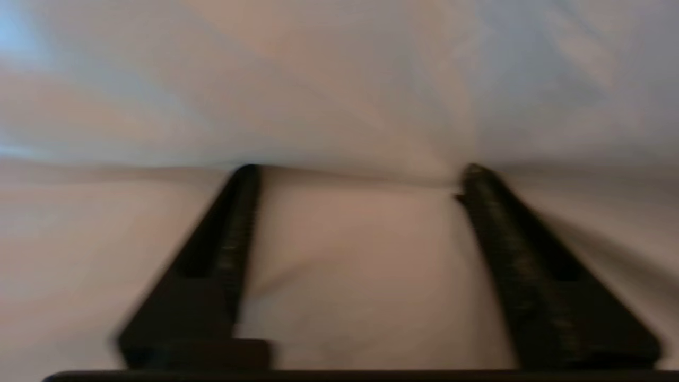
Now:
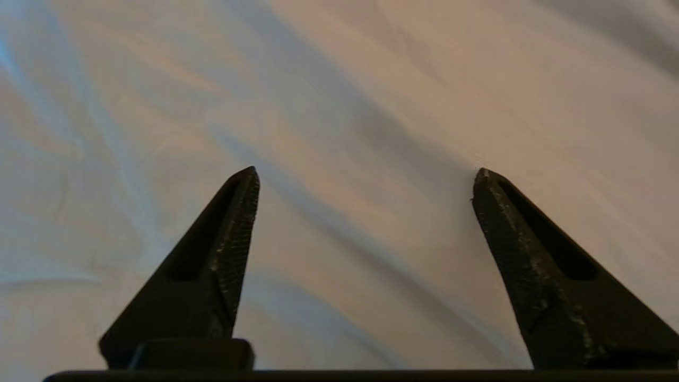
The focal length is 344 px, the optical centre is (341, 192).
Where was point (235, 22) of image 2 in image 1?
out of view
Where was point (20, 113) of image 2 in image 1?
out of view
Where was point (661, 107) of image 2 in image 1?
out of view
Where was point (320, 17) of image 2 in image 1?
out of view
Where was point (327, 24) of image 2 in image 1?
out of view
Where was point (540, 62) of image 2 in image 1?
out of view
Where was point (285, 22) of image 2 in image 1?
out of view
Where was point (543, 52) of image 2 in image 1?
out of view
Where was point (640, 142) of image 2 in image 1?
out of view
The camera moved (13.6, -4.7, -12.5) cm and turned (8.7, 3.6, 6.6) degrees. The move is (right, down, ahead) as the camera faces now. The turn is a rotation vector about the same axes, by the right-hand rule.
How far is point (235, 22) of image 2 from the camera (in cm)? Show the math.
Match in image 1: out of view, so can't triangulate
Depth by eye ≈ 18.8 cm
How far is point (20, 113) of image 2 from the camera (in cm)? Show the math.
Match in image 1: out of view, so can't triangulate
Depth by eye ≈ 17.9 cm
